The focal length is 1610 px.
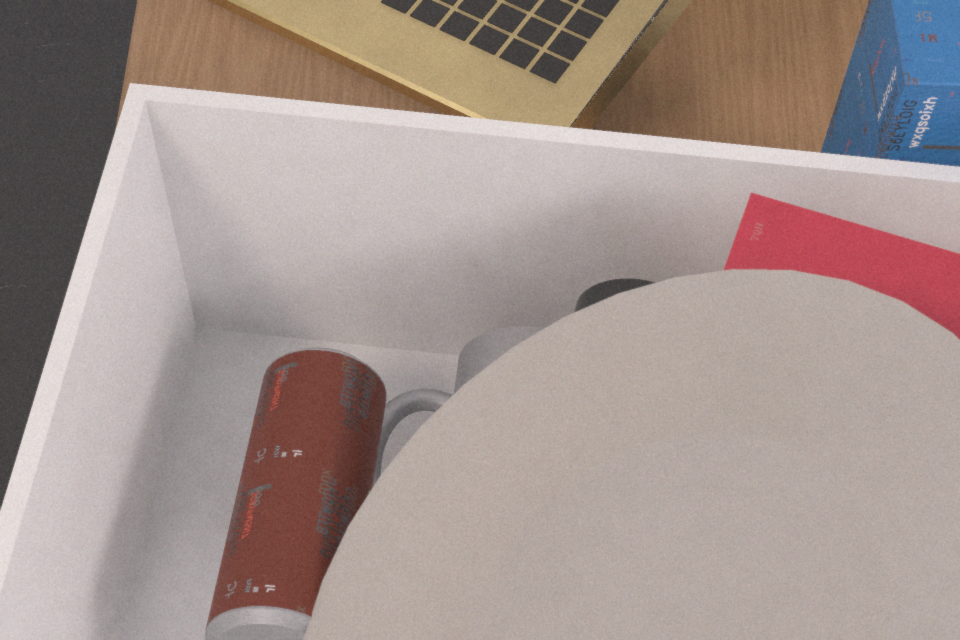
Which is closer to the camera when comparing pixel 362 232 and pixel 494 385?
pixel 494 385

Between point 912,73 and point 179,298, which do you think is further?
point 179,298

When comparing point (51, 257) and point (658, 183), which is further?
point (51, 257)

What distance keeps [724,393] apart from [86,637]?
27.2 cm

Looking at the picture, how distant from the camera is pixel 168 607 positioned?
2.305ft

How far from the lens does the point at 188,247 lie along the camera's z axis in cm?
72.6

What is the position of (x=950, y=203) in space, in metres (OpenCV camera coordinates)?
(0.187, -0.046, 0.641)

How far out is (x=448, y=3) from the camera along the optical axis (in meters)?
0.891

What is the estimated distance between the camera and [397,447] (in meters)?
0.749

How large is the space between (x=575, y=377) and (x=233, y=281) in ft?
0.692

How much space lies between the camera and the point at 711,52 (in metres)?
0.893

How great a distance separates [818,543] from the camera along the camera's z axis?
518mm

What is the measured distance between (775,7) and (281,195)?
1.186ft

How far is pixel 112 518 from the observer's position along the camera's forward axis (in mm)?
661

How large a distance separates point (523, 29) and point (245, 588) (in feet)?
1.321

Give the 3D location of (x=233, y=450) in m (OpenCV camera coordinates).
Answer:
(-0.114, 0.060, 0.746)

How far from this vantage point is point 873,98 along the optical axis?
2.180 ft
